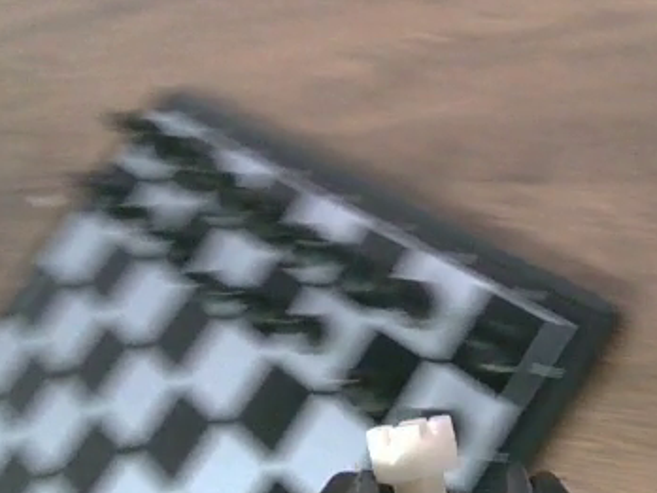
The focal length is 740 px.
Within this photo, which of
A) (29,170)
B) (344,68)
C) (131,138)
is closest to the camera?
(344,68)

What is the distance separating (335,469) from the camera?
25.5 centimetres

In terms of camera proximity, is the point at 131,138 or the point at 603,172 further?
the point at 131,138

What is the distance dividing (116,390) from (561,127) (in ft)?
0.708

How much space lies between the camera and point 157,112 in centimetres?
40.1

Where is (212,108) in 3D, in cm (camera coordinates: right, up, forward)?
(-5.7, 6.9, 38.2)

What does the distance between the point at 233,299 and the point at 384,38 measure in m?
0.149

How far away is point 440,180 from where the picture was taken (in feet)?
1.003

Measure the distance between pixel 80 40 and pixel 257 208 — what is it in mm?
254

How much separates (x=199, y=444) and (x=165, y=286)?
0.261ft

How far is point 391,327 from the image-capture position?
0.267m

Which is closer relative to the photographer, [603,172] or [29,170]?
[603,172]

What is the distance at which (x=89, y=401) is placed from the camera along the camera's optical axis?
1.087 feet

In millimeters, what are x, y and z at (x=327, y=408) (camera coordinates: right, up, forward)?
(0, -58, 267)

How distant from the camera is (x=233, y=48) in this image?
1.382ft

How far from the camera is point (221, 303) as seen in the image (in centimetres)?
31.6

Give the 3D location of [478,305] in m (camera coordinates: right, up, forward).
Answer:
(0.052, -0.020, 0.252)

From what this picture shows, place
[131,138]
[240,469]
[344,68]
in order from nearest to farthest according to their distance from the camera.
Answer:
[240,469]
[344,68]
[131,138]

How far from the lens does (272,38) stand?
407mm

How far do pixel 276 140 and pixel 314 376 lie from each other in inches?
4.77

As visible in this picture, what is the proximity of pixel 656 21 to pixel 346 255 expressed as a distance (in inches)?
6.19

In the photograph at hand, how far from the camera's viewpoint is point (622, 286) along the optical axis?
244 mm

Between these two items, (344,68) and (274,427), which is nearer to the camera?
(274,427)
